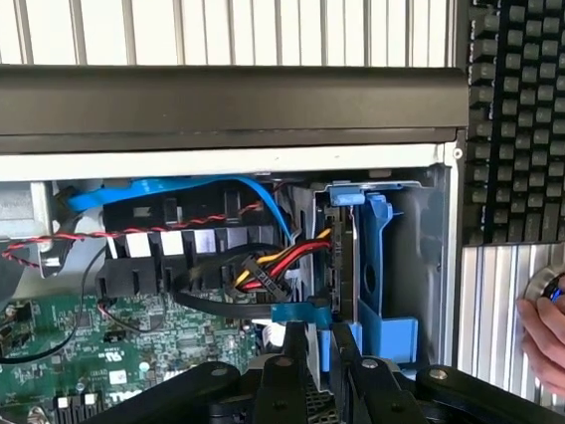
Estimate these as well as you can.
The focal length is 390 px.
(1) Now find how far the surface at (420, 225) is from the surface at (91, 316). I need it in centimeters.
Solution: 27.1 centimeters
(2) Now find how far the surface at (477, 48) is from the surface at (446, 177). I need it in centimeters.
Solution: 19.8 centimeters
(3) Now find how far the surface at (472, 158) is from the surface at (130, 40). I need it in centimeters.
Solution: 30.7 centimeters
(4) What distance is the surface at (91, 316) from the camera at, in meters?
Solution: 0.324 meters
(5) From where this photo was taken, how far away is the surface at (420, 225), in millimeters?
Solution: 240 millimeters
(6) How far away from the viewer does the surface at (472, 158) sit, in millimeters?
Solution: 342 millimeters
